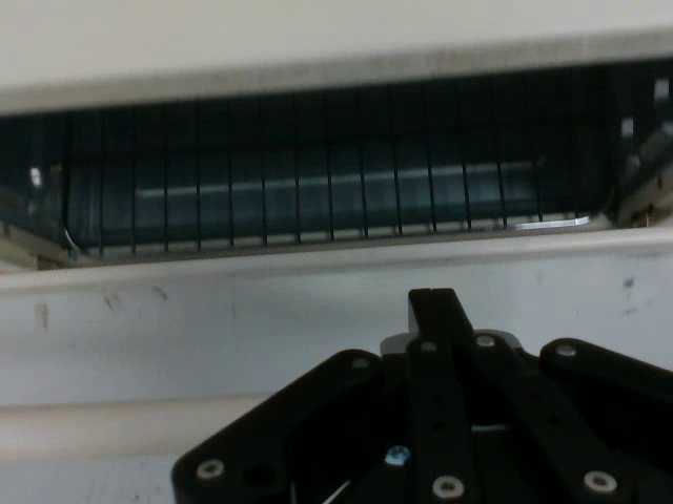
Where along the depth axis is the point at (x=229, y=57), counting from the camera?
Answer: roughly 184 millimetres
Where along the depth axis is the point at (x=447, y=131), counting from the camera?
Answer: roughly 486 millimetres
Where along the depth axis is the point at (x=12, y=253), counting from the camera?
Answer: roughly 425 millimetres
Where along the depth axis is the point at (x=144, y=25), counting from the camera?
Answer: roughly 189 millimetres
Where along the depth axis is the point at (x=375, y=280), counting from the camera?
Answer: roughly 488 millimetres
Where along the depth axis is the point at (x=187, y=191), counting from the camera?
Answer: roughly 500 millimetres
